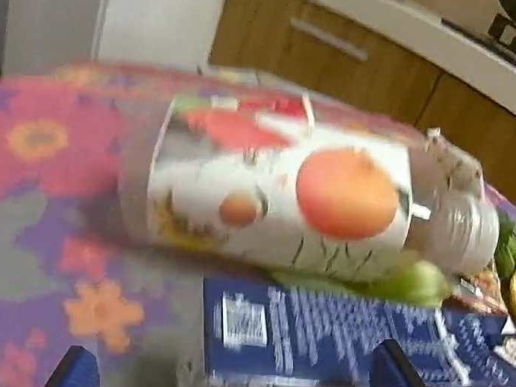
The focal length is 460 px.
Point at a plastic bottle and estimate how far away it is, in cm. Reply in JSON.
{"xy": [245, 180], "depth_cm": 18.4}
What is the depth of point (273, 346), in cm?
12.8
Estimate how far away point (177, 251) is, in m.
0.228
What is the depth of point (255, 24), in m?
0.722
